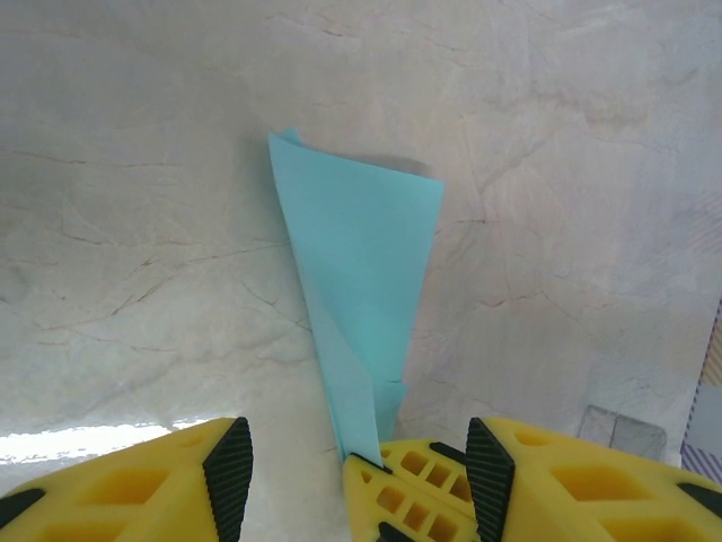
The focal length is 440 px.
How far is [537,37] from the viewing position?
9.63 inches

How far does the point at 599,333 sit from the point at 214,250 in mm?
323

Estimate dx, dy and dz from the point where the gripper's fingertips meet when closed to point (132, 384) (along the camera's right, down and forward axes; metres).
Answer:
(-0.077, 0.003, 0.057)

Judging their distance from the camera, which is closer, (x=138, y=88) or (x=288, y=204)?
(x=138, y=88)

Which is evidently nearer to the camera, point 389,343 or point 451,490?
point 451,490

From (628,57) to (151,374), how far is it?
357 millimetres

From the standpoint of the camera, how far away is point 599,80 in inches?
11.40

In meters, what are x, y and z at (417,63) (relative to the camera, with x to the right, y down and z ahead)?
(0.029, -0.094, 0.198)

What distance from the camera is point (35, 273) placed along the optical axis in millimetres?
128

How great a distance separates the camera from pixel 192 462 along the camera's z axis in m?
0.07

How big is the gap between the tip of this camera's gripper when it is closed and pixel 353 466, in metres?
0.12

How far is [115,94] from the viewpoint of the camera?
13.2 cm

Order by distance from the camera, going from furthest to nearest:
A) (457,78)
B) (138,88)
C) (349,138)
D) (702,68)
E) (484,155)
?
(702,68) > (484,155) > (457,78) > (349,138) > (138,88)

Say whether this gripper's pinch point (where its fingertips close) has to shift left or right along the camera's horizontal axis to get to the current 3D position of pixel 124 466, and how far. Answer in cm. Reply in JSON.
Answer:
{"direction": "left", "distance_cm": 3.7}

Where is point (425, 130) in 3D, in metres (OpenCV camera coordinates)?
(0.033, -0.067, 0.208)

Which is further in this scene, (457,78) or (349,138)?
(457,78)

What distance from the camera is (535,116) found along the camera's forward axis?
10.07 inches

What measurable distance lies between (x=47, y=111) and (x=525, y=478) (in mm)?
147

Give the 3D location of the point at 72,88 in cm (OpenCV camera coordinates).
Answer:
(-8.1, -5.3, 12.6)

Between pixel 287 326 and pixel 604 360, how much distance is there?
0.31 m

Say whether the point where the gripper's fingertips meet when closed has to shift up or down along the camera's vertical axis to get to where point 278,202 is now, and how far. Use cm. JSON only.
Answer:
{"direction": "up", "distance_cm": 6.2}

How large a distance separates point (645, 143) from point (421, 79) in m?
0.25

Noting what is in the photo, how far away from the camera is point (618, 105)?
310mm

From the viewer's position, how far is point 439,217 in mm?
223

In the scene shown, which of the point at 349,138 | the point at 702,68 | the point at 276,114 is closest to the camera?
the point at 276,114

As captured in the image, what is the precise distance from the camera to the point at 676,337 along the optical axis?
0.47 m
